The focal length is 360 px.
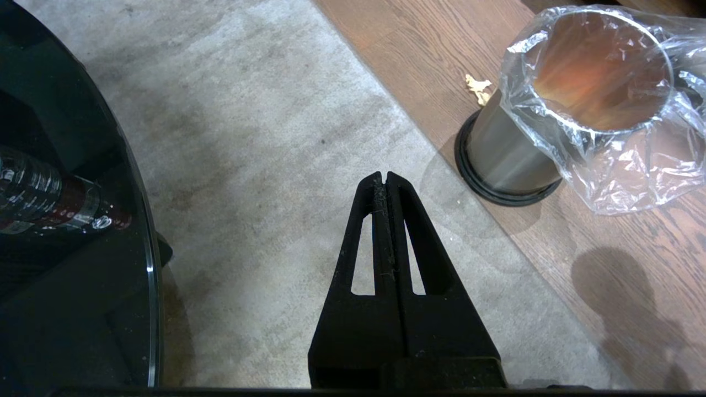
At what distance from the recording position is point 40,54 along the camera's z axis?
34.8 cm

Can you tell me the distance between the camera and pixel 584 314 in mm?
689

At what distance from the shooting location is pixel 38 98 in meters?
0.351

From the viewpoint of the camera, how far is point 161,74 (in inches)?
33.79

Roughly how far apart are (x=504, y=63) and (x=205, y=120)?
0.643 m

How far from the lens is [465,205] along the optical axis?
75.2cm

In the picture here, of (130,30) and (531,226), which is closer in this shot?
(531,226)

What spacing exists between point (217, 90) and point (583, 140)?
2.472 feet

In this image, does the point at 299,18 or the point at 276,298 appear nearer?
the point at 276,298

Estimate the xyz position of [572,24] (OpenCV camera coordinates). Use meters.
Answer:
(0.322, -0.269, 0.522)

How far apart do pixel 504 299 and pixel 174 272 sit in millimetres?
662

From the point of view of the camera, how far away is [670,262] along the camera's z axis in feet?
2.340

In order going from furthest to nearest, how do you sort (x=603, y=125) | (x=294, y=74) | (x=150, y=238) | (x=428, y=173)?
(x=294, y=74)
(x=428, y=173)
(x=603, y=125)
(x=150, y=238)

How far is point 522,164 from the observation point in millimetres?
628

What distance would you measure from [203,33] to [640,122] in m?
0.921

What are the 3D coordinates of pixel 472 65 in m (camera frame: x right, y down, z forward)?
(0.285, -0.339, 0.854)

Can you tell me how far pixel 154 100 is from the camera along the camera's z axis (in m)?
0.839
